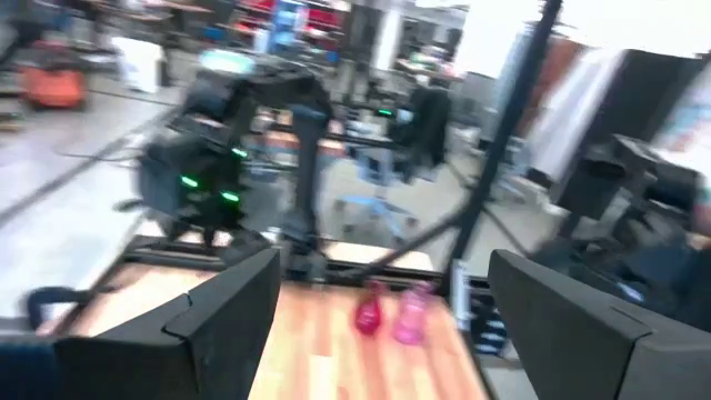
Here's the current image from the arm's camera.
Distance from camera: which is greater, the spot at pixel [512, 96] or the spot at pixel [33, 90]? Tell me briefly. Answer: Looks like the spot at pixel [33, 90].
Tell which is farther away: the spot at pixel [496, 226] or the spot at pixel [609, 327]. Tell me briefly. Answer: The spot at pixel [496, 226], I'd say.
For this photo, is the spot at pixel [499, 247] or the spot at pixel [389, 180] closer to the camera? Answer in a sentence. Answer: The spot at pixel [389, 180] is the nearer one.
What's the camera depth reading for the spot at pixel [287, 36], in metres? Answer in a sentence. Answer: I'd say 2.99 metres.
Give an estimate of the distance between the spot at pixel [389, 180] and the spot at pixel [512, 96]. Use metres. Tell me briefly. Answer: Around 1.91 metres, point to point.
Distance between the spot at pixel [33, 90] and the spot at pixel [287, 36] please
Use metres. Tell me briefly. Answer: Close to 2.79 metres.
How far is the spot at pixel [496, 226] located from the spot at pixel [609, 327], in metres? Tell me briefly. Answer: About 3.64 metres.
